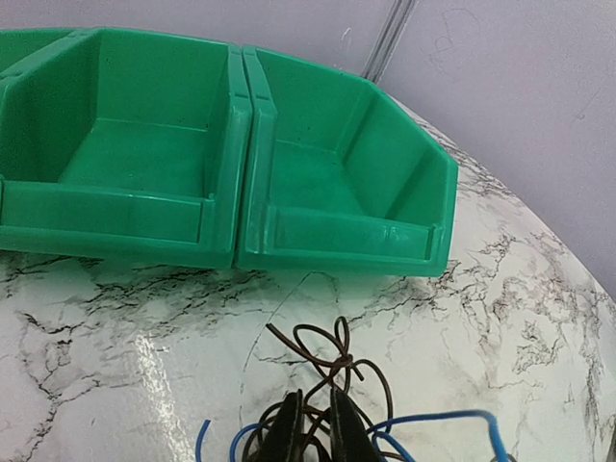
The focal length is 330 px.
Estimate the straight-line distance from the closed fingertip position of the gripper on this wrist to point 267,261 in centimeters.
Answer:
6.5

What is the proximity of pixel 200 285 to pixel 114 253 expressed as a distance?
0.05 metres

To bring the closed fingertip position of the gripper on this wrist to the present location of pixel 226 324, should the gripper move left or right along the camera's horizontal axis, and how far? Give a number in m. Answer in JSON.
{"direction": "left", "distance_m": 0.041}

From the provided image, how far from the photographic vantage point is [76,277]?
5.01 inches

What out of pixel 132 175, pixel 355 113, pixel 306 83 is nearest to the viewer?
pixel 132 175

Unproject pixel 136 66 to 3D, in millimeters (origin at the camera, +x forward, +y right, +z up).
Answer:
(200, -136, 130)

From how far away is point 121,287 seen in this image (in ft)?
0.44

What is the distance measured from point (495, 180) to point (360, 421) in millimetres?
496

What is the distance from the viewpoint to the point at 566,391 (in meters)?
0.18

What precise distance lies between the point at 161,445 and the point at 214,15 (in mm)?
580

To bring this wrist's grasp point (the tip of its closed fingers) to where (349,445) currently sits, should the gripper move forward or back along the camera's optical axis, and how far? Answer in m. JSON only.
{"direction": "back", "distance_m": 0.030}

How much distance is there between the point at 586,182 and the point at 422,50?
0.43 metres

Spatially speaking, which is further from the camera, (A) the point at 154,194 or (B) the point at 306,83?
(B) the point at 306,83

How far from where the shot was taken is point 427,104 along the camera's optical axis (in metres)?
0.61

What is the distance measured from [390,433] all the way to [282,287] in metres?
0.09

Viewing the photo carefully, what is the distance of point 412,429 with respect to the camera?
130mm

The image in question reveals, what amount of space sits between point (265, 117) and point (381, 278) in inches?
4.80

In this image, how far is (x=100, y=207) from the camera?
4.30 inches

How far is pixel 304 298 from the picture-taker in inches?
6.67

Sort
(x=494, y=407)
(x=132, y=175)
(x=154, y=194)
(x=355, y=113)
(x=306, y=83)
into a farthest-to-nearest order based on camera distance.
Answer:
(x=355, y=113)
(x=306, y=83)
(x=132, y=175)
(x=494, y=407)
(x=154, y=194)

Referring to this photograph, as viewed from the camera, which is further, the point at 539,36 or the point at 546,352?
the point at 539,36

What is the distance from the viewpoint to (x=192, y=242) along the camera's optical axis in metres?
0.12

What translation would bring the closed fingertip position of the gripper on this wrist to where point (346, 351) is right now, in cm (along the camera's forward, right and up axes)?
(5.9, 1.5, -0.3)

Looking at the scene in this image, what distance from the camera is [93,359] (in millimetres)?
106

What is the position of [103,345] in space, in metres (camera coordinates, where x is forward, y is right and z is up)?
(0.112, -0.088, -0.045)

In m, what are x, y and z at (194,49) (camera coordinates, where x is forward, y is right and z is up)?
(0.205, -0.089, 0.141)
